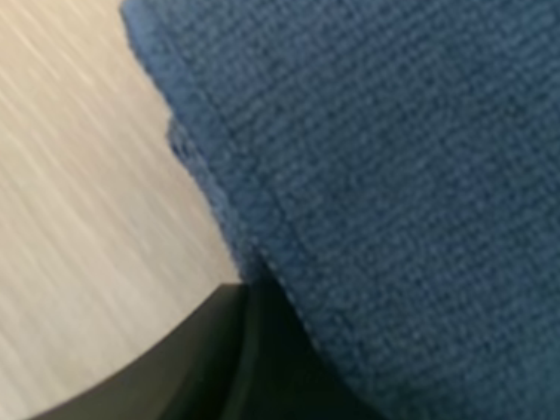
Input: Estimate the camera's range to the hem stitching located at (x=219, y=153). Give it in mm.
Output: 90 millimeters or so.
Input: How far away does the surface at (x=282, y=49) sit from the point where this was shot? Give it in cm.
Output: It's about 8.9 centimeters away.
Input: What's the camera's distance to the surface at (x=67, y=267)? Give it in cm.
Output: Roughly 13.5 centimeters from the viewpoint.
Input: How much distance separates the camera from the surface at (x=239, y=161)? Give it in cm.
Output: It's roughly 9.0 centimeters from the lens.
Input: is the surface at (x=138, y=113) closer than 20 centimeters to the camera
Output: Yes.
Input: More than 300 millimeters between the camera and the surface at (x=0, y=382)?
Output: No.
